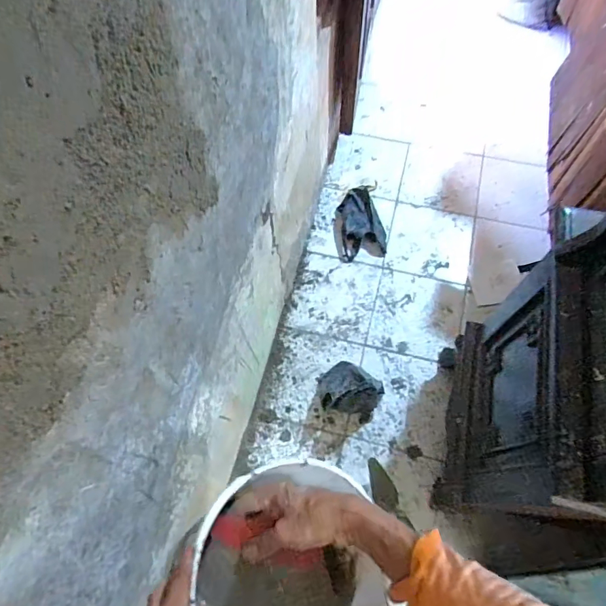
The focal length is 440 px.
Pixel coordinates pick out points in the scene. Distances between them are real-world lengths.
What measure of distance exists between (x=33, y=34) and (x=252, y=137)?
543mm

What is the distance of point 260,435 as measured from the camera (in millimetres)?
1393

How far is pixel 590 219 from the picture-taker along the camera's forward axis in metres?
0.704

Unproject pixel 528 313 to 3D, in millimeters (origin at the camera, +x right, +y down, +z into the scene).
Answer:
(449, 20, 886)

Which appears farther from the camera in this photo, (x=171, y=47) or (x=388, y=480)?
(x=388, y=480)

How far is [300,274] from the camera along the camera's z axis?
1.616m

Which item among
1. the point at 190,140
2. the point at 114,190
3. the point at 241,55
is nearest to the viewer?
the point at 114,190

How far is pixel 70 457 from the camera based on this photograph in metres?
0.507

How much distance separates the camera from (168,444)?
2.608 ft

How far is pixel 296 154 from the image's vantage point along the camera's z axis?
48.15 inches

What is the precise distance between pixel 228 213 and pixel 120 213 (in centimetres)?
34.5

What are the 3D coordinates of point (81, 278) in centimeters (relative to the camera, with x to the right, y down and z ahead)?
(-22.8, -2.5, 45.8)

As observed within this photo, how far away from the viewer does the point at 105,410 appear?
0.560 m

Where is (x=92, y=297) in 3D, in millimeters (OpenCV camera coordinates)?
(-229, -6, 484)

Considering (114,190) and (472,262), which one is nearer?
(114,190)

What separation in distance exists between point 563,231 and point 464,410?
0.562 m

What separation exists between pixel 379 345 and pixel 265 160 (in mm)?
779

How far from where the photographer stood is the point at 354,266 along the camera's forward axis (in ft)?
5.280

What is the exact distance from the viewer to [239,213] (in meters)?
0.887

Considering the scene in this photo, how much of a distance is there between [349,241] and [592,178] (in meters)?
0.751

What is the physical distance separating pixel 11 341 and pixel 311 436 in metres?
1.117

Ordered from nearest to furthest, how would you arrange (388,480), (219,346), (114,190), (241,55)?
(114,190) < (241,55) < (219,346) < (388,480)

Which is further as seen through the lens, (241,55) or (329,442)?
(329,442)
